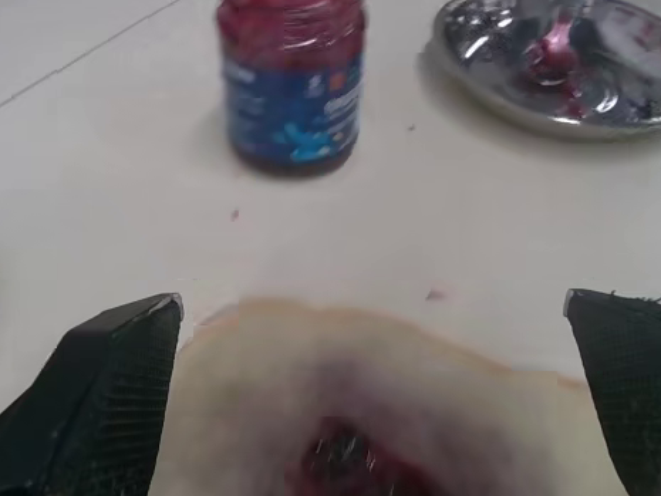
Input: What's the depth of the spot at pixel [464, 147] in this frame?
A. 18.8 inches
B. 10.2 inches
Output: B
Input: Estimate the real-world distance between the spot at pixel [83, 418] and the spot at pixel [617, 74].
A. 5.5 inches
B. 12.3 inches
C. 8.2 inches
Output: B
Input: What depth would a depth sensor at the camera report for the spot at pixel [617, 74]?
A. 2.4 inches
B. 5.3 inches
C. 1.1 inches
D. 11.6 inches
Output: D
Input: Distance from camera: which is greater, the spot at pixel [83, 418] or the spot at pixel [259, 16]?
A. the spot at pixel [259, 16]
B. the spot at pixel [83, 418]
Output: A
Input: Estimate the camera's range to the spot at pixel [418, 283].
A. 19.8 inches
B. 5.0 inches
C. 7.9 inches
D. 12.5 inches
Output: C
Input: Need depth of the spot at pixel [314, 290] from the camera.
A. 7.7 inches
B. 4.7 inches
C. 12.5 inches
Output: A
Input: What's the camera's distance to the spot at pixel [438, 340]?
A. 7.1 inches
B. 15.2 inches
Output: A
